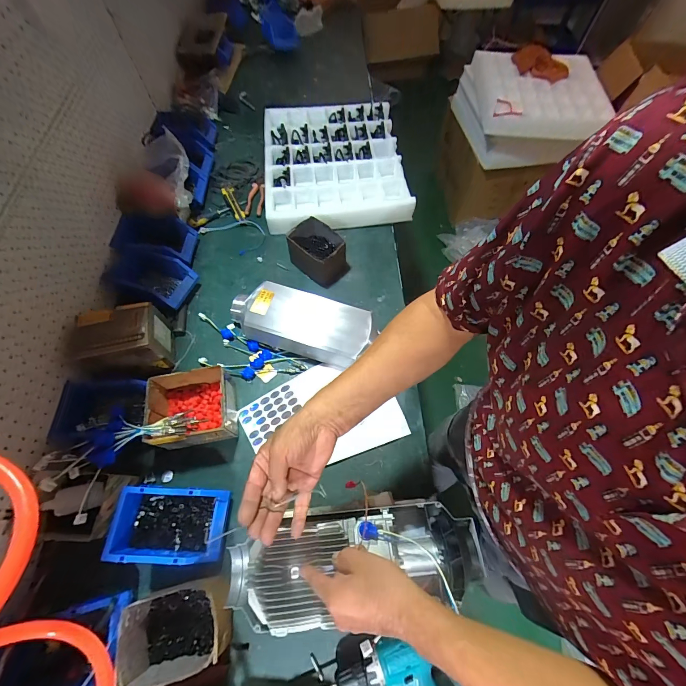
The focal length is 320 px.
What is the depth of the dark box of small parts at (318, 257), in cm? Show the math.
Edge pixels: (292, 228), (345, 275)
Real size across the view ≈ 18.9 cm
Size in pixels = √((345 - 292)² + (275 - 228)²) = 71 px
Distance = focal length · real size / size in pixels = 320 · 18.9 / 71 = 85.2 cm
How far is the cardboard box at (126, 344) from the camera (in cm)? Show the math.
Edge pixels: (66, 342), (173, 342)
Real size across the view ≈ 23.8 cm
Size in pixels = 173 - 66 = 107 px
Distance = focal length · real size / size in pixels = 320 · 23.8 / 107 = 71.2 cm
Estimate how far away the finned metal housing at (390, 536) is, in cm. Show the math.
Edge pixels: (229, 582), (479, 547)
Real size across the view ≈ 38.1 cm
Size in pixels = √((479 - 229)² + (582 - 547)²) = 252 px
Distance = focal length · real size / size in pixels = 320 · 38.1 / 252 = 48.4 cm
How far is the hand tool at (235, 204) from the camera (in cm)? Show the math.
Edge pixels: (225, 187), (242, 220)
Real size across the view ≈ 11.5 cm
Size in pixels = √((242 - 225)² + (220 - 187)²) = 37 px
Distance = focal length · real size / size in pixels = 320 · 11.5 / 37 = 99.5 cm
